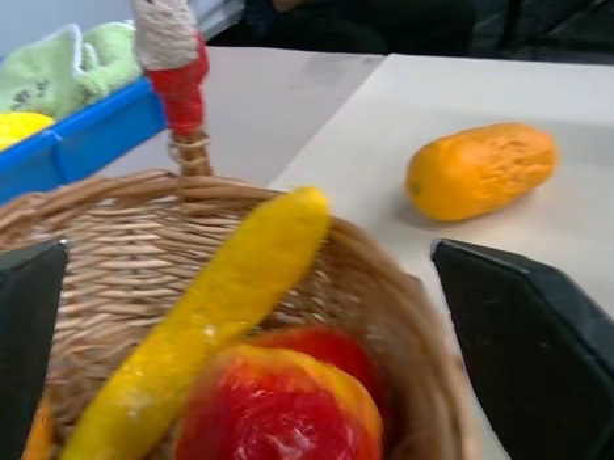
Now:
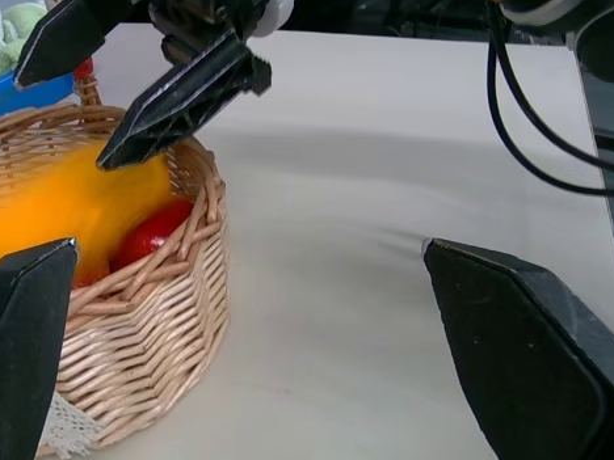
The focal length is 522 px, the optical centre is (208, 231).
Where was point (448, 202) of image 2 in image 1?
out of view
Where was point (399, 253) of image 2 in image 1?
out of view
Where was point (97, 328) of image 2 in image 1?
out of view
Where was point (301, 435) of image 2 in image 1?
out of view
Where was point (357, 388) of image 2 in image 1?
out of view
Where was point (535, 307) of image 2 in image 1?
on the gripper
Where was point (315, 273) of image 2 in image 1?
out of view
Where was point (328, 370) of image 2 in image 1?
out of view
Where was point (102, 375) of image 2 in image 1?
out of view
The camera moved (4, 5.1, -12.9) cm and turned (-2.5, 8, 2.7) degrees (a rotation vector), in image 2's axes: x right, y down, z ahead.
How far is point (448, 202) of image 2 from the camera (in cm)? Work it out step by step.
In image 1: out of view, so can't triangulate
Depth ≈ 38.6 cm
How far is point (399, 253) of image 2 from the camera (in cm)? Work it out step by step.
In image 1: out of view, so can't triangulate
Depth ≈ 35.0 cm
